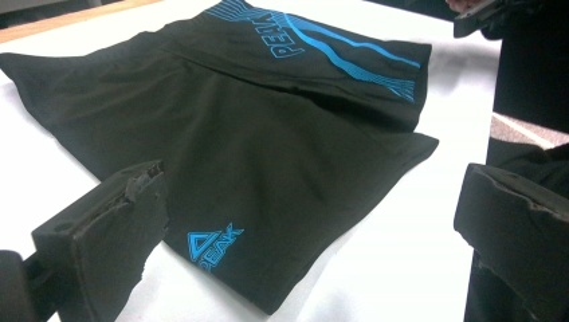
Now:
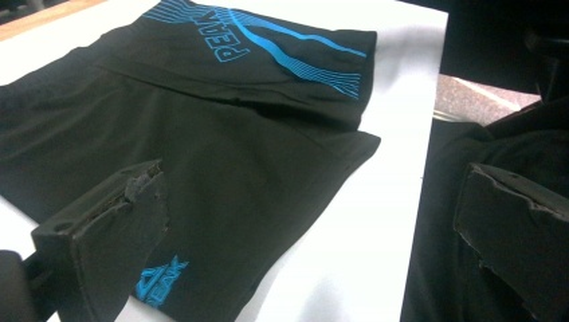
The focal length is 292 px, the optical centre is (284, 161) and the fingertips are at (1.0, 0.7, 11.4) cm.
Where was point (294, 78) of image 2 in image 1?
[349, 77]
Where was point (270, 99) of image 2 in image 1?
[327, 91]
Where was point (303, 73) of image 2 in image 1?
[358, 75]
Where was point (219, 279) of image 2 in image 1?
[275, 250]
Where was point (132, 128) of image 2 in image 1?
[190, 104]
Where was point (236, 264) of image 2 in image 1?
[292, 239]
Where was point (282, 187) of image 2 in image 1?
[337, 174]
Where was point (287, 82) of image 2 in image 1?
[343, 79]
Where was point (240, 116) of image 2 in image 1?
[297, 104]
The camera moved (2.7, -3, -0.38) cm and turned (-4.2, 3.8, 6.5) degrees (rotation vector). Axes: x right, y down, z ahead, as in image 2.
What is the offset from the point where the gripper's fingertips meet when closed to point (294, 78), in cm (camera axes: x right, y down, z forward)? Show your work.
In image 1: (349, 77)
Lens distortion: small
Without the rotation = (349, 77) rotated by (4.2, -3.8, -6.5) degrees = (319, 49)
Parallax in y = 49 - 78 = -29 px
Pixels from centre = 49 - 161 = -112 px
Depth = (focal length * move down - pixels from centre * move ahead) / parallax = (292 * (-3) - (-112) * (-0.38)) / (-29) = (-876 - 42.56) / (-29) = -918.56 / (-29) = 31.7 cm
Right of the camera = (x - centre x) * depth / focal length = (294 - 284) * 31.7 / 292 = 1.1 cm
Down from the camera = (y - centre y) * depth / focal length = (78 - 161) * 31.7 / 292 = -9.0 cm
Offset = (right, down, depth) - fingertips = (1.1, -9.0, 31.7) - (1.0, 0.7, 11.4) = (0.1, -9.7, 20.3) cm
Would closing now pinch that exact spot? no
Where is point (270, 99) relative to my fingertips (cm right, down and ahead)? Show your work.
In image 1: (327, 91)
Lens distortion: small
Without the rotation = (327, 91) rotated by (4.2, -3.8, -6.5) degrees = (299, 65)
Parallax in y = 65 - 99 = -34 px
Pixels from centre = 65 - 161 = -96 px
Depth = (focal length * move down - pixels from centre * move ahead) / parallax = (292 * (-3) - (-96) * (-0.38)) / (-34) = (-876 - 36.48) / (-34) = -912.48 / (-34) = 26.8 cm
Right of the camera = (x - centre x) * depth / focal length = (270 - 284) * 26.8 / 292 = -1.3 cm
Down from the camera = (y - centre y) * depth / focal length = (99 - 161) * 26.8 / 292 = -5.7 cm
Offset = (right, down, depth) - fingertips = (-1.3, -5.7, 26.8) - (1.0, 0.7, 11.4) = (-2.3, -6.4, 15.4) cm
Would closing now pinch that exact spot? no
